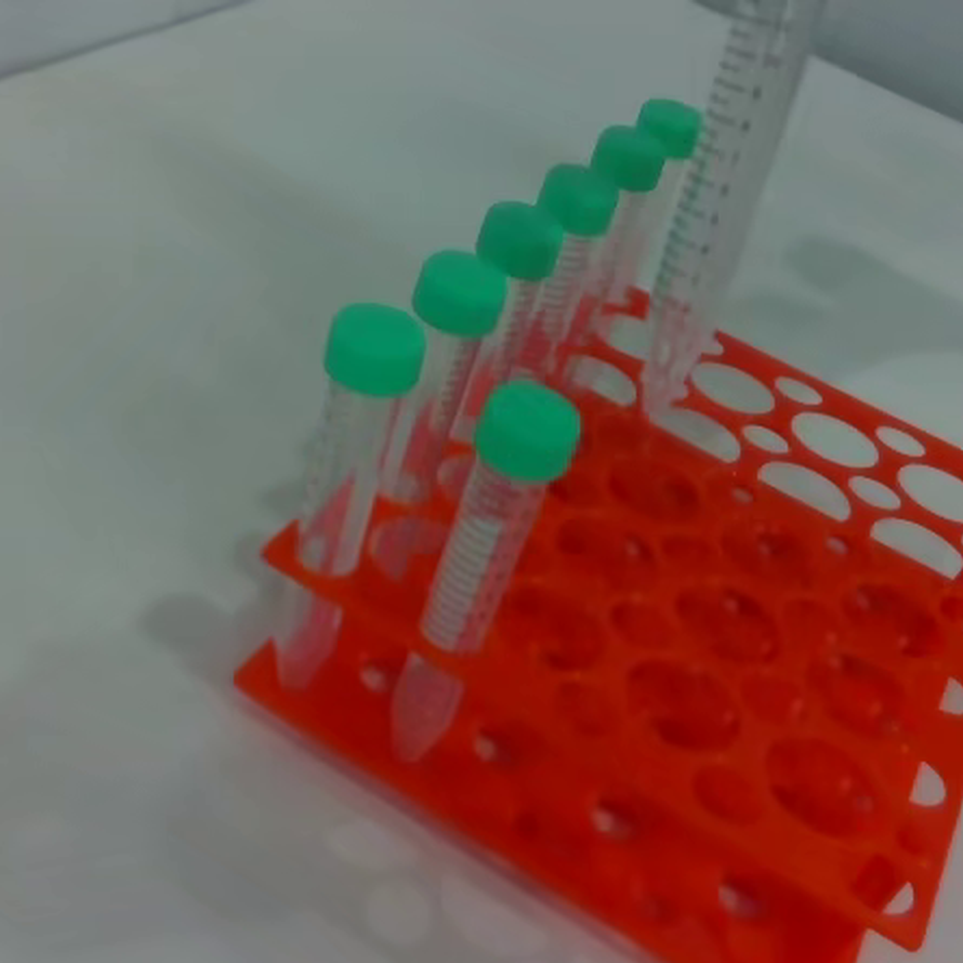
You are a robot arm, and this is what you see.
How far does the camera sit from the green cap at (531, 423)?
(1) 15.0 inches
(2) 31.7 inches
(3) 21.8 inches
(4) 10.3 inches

(4)

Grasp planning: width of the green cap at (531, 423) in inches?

0.8 inches

